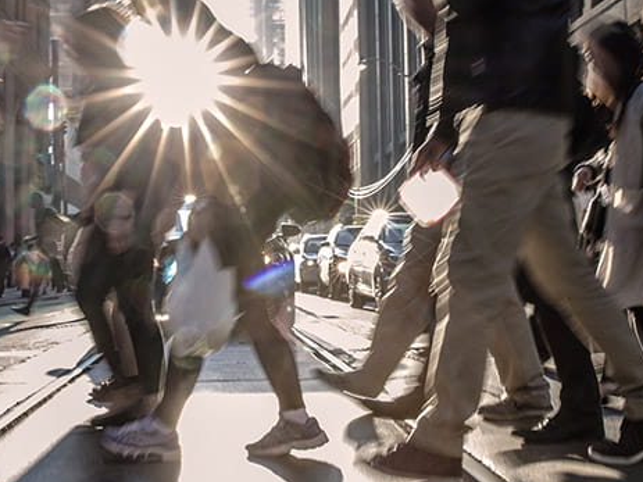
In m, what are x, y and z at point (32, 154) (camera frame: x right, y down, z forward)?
(-13.35, -3.98, 54.40)

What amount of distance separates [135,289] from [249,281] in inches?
29.8

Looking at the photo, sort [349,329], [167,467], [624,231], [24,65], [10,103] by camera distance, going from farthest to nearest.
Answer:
[10,103] > [349,329] > [624,231] > [167,467] > [24,65]

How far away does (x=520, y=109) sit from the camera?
3.61 meters

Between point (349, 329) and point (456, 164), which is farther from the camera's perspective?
point (349, 329)

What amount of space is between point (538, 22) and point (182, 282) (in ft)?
5.16

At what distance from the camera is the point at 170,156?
4.44 metres

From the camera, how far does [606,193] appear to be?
5.55 m

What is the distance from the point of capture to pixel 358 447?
4.54 meters

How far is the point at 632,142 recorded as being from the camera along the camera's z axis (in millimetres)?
5111

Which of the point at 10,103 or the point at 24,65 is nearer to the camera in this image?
the point at 24,65

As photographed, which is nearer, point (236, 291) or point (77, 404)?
point (236, 291)

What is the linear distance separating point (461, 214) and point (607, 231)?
1.70 m

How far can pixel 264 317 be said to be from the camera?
4.35 metres

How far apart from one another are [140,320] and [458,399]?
5.45ft

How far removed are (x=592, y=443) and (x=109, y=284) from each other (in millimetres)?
2030

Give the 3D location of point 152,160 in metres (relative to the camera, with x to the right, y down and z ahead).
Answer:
(-0.64, -0.30, 4.47)

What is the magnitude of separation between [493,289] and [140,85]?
1.62 meters

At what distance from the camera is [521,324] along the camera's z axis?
4960 millimetres

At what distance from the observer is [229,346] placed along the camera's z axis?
1034cm

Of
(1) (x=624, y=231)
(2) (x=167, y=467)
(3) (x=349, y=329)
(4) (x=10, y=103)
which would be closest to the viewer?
(2) (x=167, y=467)

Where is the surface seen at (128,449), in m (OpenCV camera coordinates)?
(-0.68, 0.73, 4.20)

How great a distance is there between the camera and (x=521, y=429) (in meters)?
4.90
